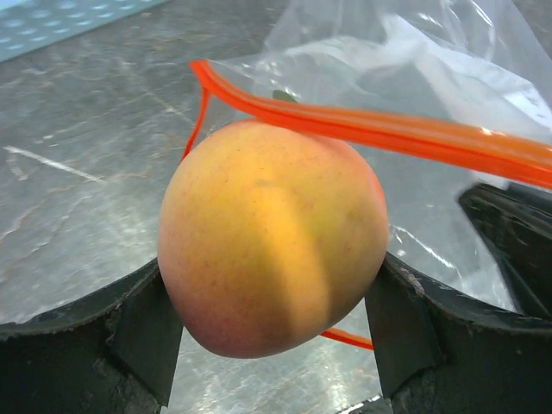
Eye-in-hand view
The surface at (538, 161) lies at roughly 8 cm from the camera.
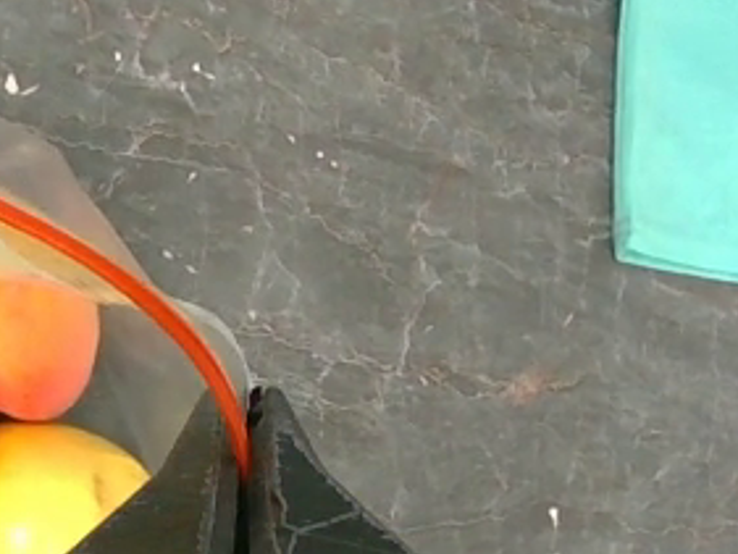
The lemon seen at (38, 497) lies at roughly 27 cm from the camera.
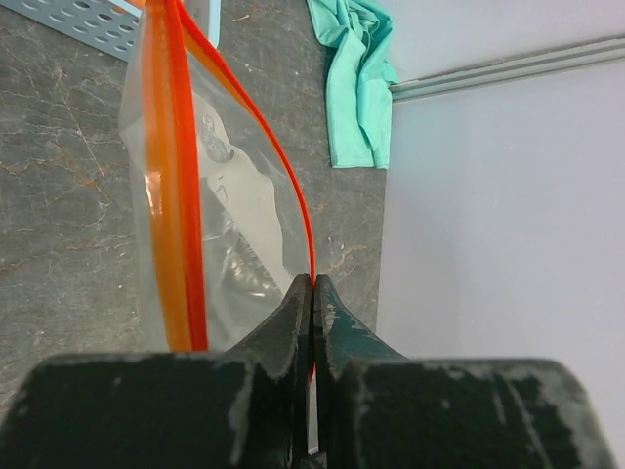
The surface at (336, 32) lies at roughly 60 cm from the camera.
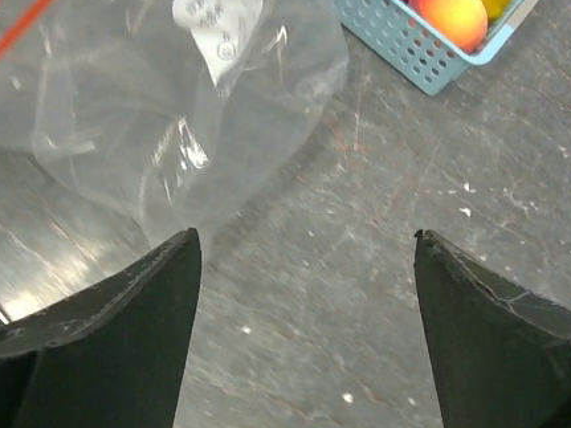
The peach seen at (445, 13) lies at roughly 45 cm from the camera.
